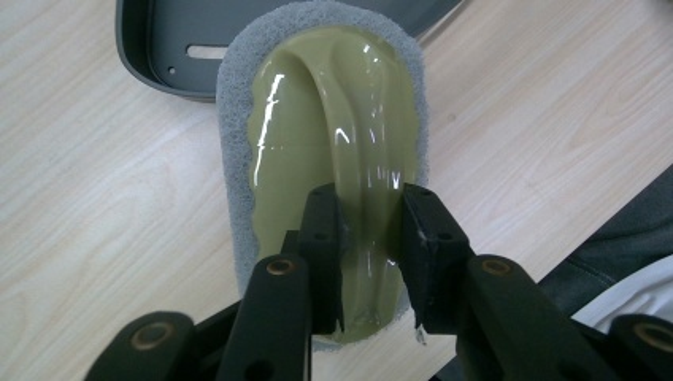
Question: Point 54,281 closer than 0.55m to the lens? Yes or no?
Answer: yes

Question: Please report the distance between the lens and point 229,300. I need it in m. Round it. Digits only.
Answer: 0.24

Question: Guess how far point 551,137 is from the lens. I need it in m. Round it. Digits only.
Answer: 0.26

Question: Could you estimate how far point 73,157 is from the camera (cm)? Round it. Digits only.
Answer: 21

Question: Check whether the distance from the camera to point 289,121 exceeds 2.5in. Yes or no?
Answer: yes

